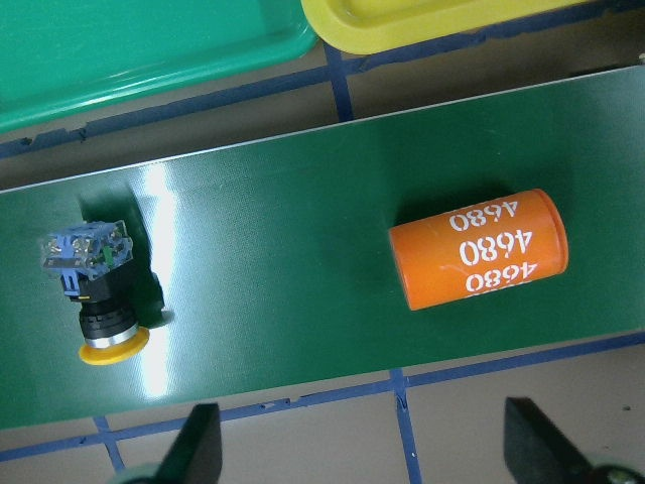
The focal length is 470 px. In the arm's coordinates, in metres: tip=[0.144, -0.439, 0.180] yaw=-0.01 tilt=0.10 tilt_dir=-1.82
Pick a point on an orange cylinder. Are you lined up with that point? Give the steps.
Orange cylinder: pixel (502, 242)
Going straight down, the gripper lands at: (349, 297)
Offset right in the image ≈ 0.075 m
Offset up in the image ≈ 0.040 m
Image right, in the arm's axes = (cos(yaw), sin(yaw)) = (cos(-0.01), sin(-0.01)) = (1.000, -0.010)
Image up, in the arm's axes = (-sin(yaw), cos(yaw)) = (0.010, 1.000)
Move = offset right * image right + offset up * image up = 0.075 * (1.000, -0.010) + 0.040 * (0.010, 1.000) = (0.075, 0.039) m
New position = tip + move = (0.144, -0.439) + (0.075, 0.039) = (0.219, -0.400) m
Length of the move = sqrt(0.075^2 + 0.039^2) = 0.085 m
Lined up (within 0.02 m)? 0.085 >= 0.02, so no
